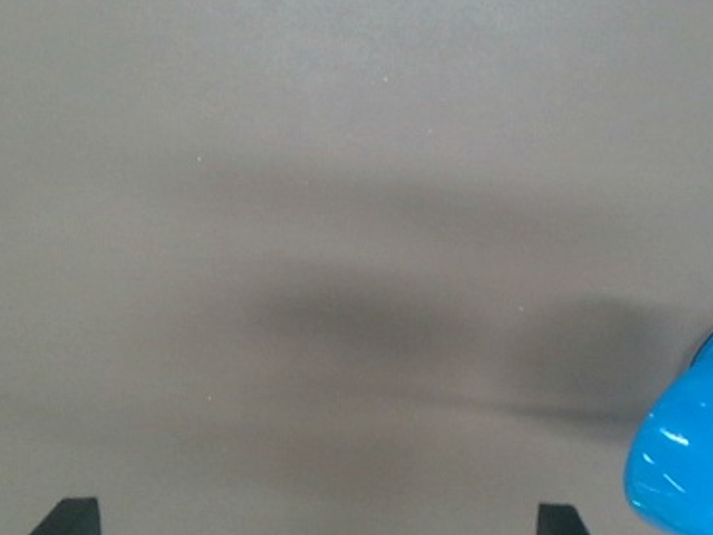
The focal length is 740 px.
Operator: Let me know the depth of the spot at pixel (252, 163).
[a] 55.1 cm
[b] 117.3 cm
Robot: a
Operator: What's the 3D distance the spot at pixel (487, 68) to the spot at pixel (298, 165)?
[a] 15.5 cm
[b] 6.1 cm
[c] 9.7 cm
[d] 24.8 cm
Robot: a
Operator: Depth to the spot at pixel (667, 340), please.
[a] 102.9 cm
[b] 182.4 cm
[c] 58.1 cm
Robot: c
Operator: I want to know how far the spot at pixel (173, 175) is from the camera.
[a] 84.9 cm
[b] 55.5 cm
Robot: b
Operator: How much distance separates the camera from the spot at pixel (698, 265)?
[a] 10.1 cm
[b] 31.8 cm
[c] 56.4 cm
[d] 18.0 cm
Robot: c
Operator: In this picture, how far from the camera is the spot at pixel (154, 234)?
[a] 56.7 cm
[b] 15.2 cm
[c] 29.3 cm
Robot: a
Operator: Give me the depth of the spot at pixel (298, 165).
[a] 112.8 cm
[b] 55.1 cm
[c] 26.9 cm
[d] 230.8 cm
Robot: b
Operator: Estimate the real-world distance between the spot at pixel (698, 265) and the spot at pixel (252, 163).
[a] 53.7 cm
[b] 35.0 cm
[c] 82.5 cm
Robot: b
